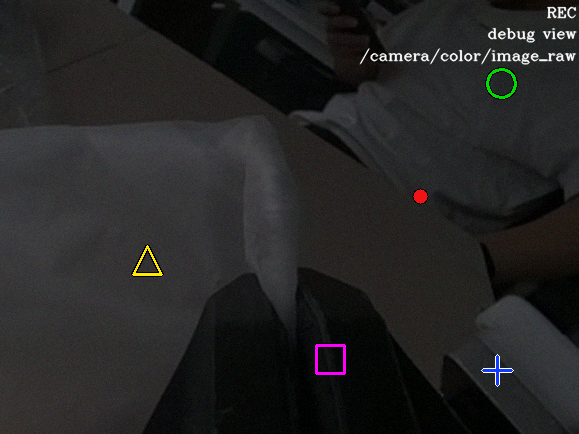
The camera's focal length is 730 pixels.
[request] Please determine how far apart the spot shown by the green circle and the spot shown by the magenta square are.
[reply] ~1.115 m
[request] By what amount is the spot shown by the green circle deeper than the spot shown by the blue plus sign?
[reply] ~0.909 m
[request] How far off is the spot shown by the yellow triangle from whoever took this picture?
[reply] ~0.114 m
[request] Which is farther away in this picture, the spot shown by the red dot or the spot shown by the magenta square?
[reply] the spot shown by the red dot
